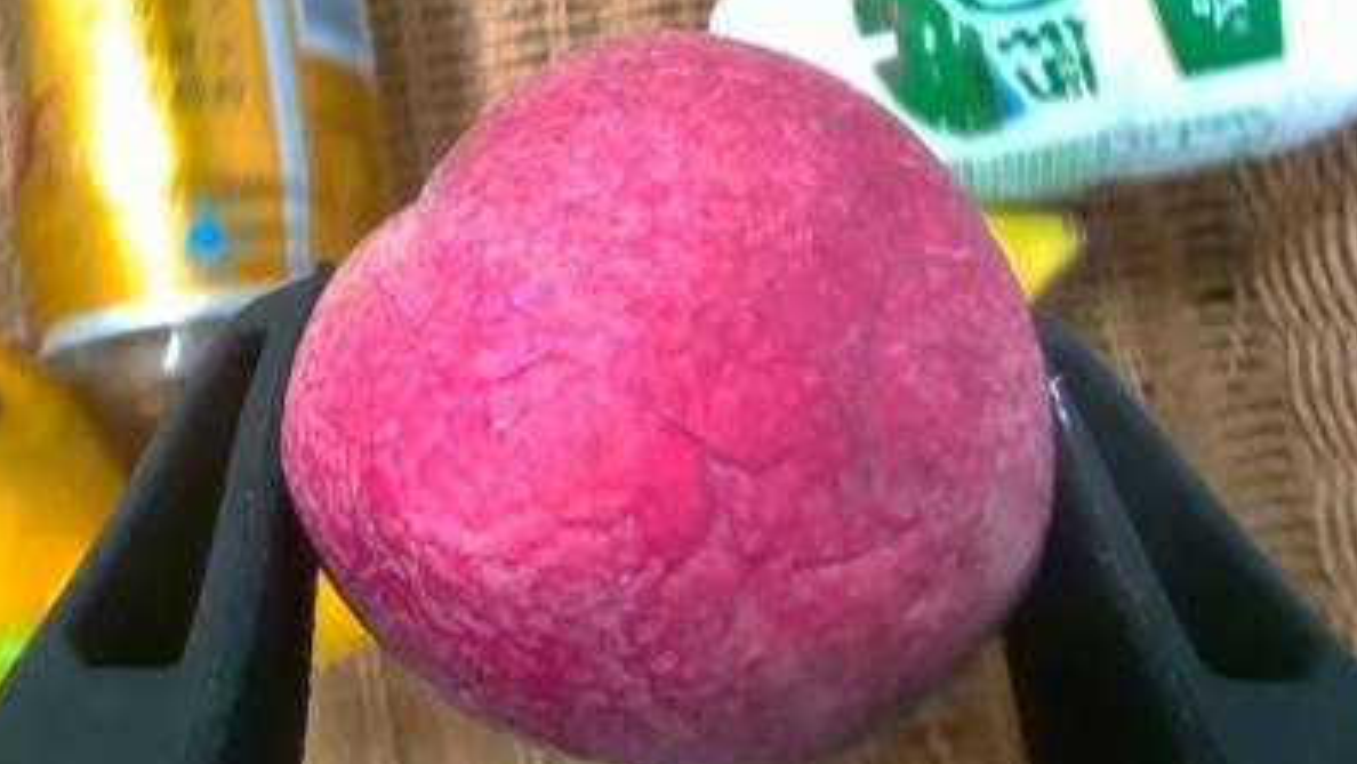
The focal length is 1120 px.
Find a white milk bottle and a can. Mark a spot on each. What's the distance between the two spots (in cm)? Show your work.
White milk bottle: at (1187, 1), depth ≈ 17.7 cm
Can: at (176, 39), depth ≈ 16.8 cm
Difference in the image plane ≈ 15.9 cm
Depth difference = 17.7 - 16.8 = 0.9 cm
Straight-line distance = sqrt(difference in the image plane^2 + depth difference^2) = sqrt(15.9^2 + 0.9^2) = 15.9 cm
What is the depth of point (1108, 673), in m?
0.09
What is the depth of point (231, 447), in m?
0.10
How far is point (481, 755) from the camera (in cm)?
22.2
